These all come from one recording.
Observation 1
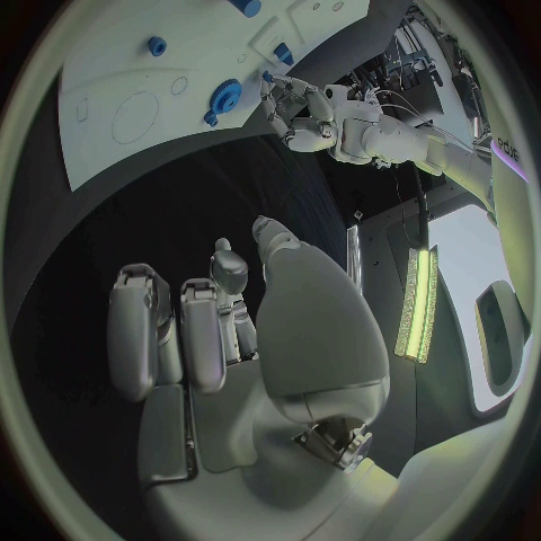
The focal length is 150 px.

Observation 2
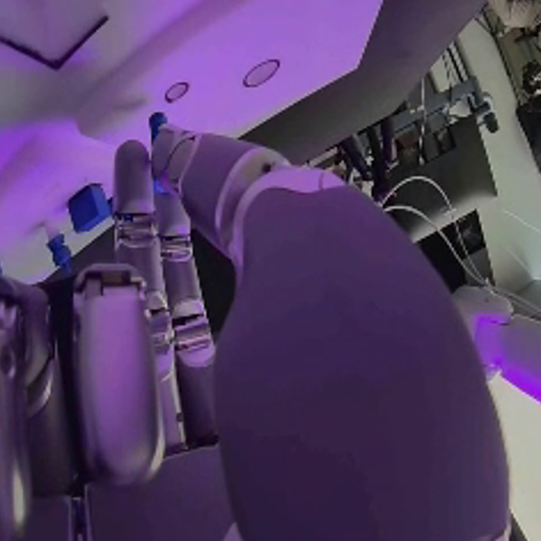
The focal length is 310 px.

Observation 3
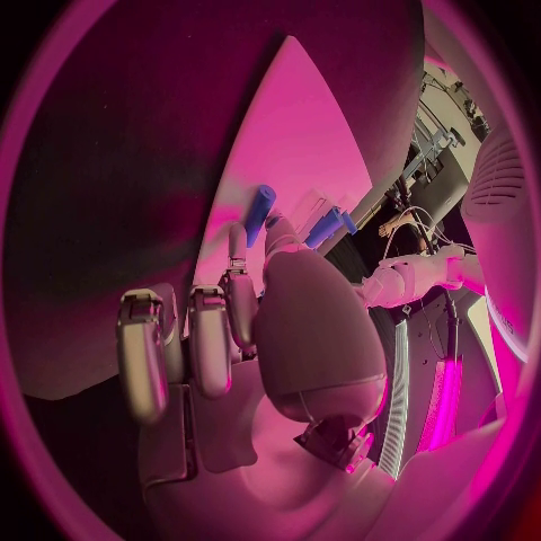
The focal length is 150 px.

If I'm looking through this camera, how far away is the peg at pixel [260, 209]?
Around 11.2 cm.
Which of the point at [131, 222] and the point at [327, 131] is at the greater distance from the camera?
Probably the point at [327, 131].
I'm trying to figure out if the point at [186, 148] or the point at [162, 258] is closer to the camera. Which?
The point at [186, 148] sits closer.
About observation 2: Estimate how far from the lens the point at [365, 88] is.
Approximately 32.9 cm.
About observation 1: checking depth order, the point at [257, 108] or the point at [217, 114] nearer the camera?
The point at [217, 114] sits closer.
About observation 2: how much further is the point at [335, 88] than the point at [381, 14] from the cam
About 10.1 cm.
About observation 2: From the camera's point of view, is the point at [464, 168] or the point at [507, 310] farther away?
The point at [464, 168], it's more distant.
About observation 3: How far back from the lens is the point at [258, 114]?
6.3 cm or so.
